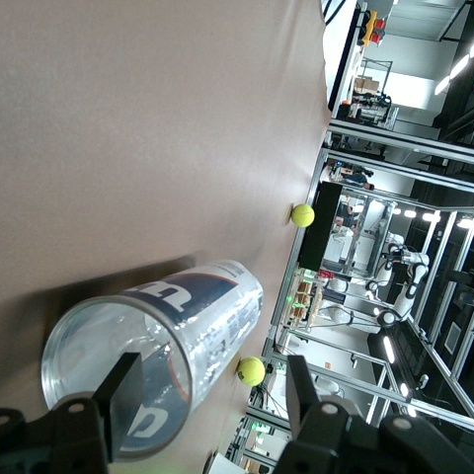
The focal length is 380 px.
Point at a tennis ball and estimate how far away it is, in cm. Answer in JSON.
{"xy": [251, 369], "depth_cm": 91.7}
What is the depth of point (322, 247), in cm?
209.7
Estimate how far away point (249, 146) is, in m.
0.437
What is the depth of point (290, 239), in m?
1.350
